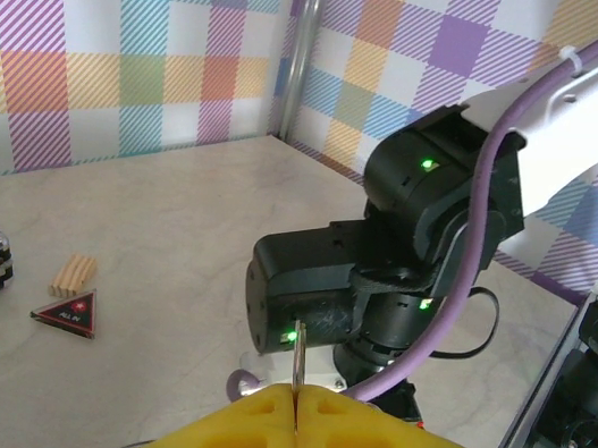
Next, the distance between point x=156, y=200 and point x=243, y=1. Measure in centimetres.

That's roughly 44.3cm.

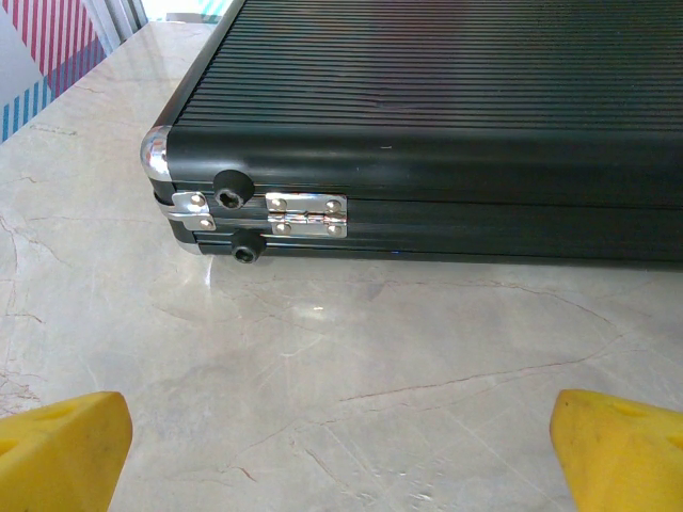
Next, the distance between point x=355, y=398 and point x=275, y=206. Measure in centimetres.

That's roughly 8.0cm.

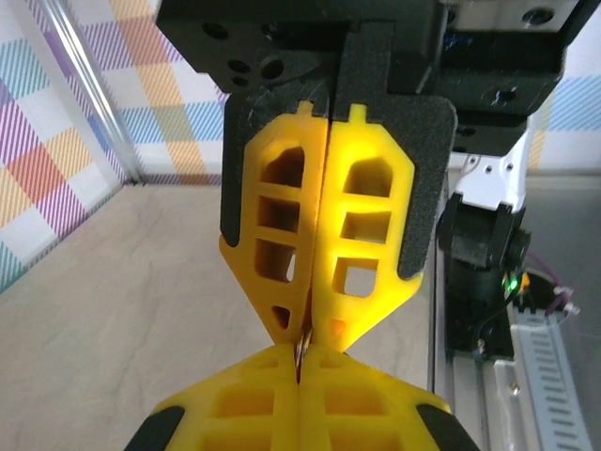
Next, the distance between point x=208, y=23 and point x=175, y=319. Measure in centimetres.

That's roughly 49.6cm.

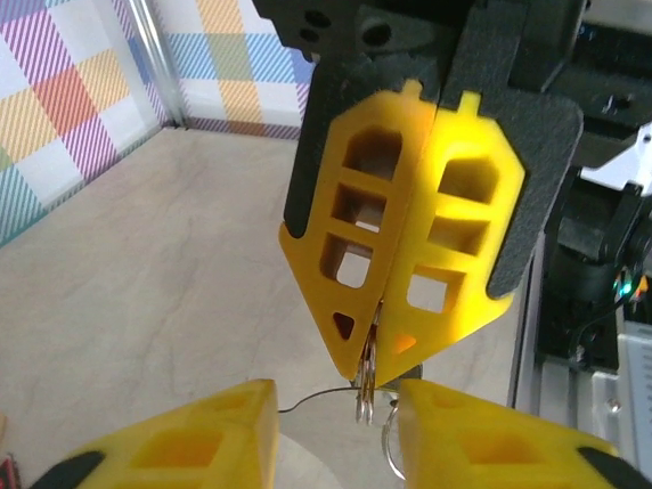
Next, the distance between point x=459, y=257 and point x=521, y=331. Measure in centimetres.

That's roughly 40.8cm.

